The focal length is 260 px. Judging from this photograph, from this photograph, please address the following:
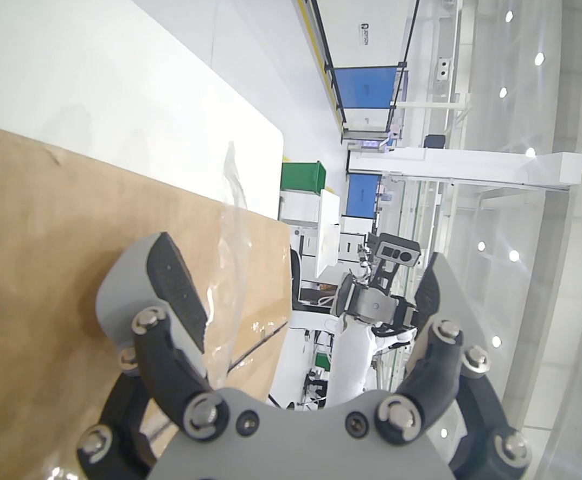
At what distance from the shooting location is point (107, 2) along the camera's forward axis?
0.23 m

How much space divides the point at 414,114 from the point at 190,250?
6610 mm

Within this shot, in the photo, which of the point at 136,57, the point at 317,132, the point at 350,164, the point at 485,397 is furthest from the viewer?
the point at 350,164

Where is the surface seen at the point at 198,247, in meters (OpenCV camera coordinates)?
(-0.055, 0.005, 0.156)

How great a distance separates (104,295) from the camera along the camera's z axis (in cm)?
8.2

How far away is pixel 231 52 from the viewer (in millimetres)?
1548

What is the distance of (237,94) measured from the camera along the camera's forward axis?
1.523ft

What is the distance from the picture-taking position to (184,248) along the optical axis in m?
0.14

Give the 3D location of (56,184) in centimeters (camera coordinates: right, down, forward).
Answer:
(-7.5, -1.8, 8.3)

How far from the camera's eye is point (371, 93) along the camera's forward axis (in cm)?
395.4

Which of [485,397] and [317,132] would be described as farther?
[317,132]

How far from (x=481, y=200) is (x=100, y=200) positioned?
7.04 m

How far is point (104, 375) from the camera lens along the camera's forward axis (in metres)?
0.10

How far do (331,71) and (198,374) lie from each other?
4.30 m

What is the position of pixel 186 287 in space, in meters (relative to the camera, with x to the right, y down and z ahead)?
(-0.042, 0.020, 0.107)

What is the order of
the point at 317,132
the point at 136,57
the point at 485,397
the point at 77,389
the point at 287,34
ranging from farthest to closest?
the point at 317,132, the point at 287,34, the point at 136,57, the point at 77,389, the point at 485,397

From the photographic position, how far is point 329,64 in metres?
3.45

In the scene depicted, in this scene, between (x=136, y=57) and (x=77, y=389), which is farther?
(x=136, y=57)

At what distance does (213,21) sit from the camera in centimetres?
134.8

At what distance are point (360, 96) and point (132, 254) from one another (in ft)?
15.69

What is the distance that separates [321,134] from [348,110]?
1.21 meters

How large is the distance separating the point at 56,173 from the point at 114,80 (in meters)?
0.24
